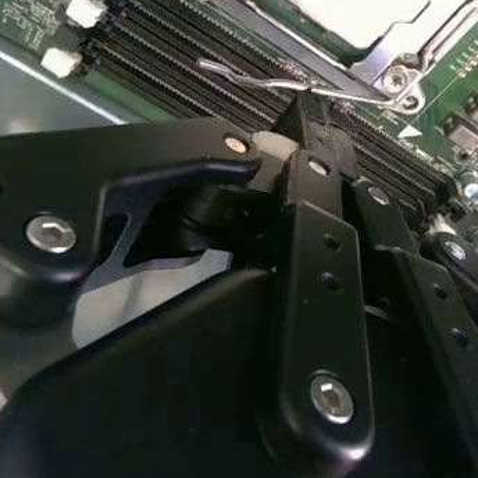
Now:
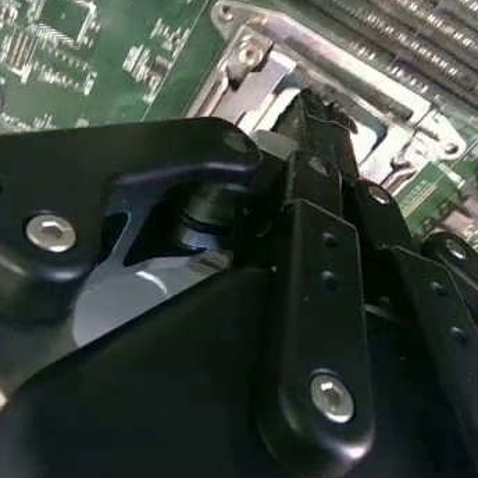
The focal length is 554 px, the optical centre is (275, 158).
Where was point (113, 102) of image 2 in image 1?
out of view
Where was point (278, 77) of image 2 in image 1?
out of view
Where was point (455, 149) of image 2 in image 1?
out of view
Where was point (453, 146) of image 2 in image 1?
out of view
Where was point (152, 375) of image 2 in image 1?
on the gripper
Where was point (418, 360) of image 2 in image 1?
on the gripper
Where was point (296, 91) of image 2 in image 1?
out of view
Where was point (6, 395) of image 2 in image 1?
on the gripper
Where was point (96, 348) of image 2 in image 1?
on the gripper
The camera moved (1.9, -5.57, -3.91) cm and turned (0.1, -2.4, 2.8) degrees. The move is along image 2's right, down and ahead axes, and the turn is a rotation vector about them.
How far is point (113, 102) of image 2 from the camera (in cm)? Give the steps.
Match in image 1: out of view, so can't triangulate
Estimated depth ≈ 19.9 cm
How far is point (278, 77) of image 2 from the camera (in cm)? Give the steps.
Match in image 1: out of view, so can't triangulate
Estimated depth ≈ 18.2 cm
